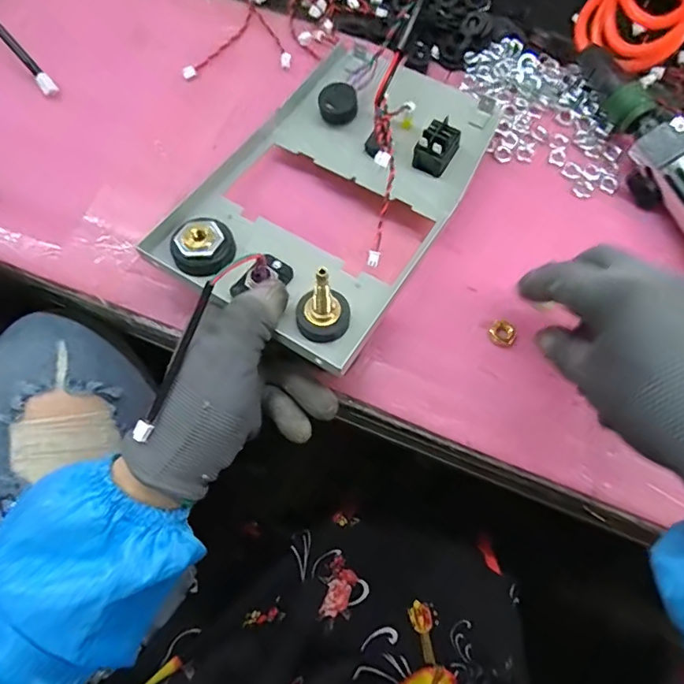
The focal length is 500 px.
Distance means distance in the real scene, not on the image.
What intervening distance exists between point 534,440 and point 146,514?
0.772ft

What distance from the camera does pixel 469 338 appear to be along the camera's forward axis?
0.333 m

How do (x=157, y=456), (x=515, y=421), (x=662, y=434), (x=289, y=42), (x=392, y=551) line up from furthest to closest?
(x=392, y=551) > (x=289, y=42) > (x=515, y=421) > (x=157, y=456) > (x=662, y=434)

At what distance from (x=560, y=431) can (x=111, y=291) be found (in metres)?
0.313

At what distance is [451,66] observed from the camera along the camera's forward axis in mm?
410

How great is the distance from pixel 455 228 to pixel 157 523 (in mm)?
270

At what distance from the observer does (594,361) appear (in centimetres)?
23.8

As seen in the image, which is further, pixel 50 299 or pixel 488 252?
pixel 50 299

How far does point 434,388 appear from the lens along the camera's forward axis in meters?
0.324

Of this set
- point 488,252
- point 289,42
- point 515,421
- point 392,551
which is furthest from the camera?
point 392,551

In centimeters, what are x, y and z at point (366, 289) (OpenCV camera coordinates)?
(1.5, -3.2, 31.0)

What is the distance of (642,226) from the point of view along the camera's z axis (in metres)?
0.361

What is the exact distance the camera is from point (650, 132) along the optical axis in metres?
0.353

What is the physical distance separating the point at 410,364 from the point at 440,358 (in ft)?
0.067

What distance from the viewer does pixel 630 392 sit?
0.726ft

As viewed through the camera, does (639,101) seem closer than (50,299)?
Yes

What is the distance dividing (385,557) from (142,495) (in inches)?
11.35

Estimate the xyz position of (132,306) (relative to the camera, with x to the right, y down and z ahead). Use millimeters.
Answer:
(-145, -25, 349)

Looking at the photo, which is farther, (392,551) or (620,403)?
(392,551)

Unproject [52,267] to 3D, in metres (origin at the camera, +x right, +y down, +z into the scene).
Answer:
(-0.200, -0.051, 0.348)

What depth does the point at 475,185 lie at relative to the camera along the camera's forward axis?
1.215 ft

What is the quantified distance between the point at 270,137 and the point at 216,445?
8.64 inches

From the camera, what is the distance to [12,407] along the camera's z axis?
1.144 ft
